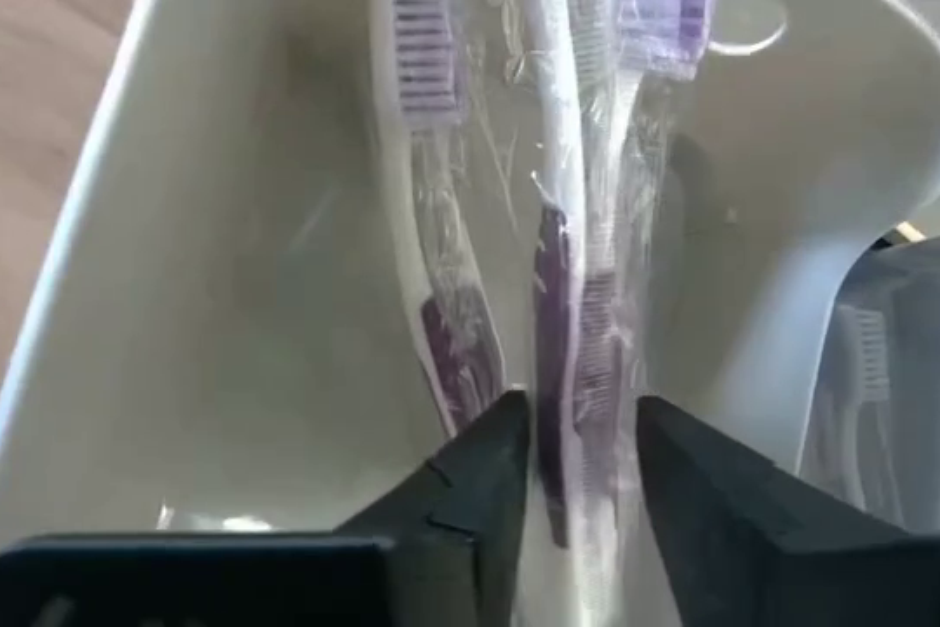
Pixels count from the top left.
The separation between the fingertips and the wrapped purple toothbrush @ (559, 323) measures 0.025 m.
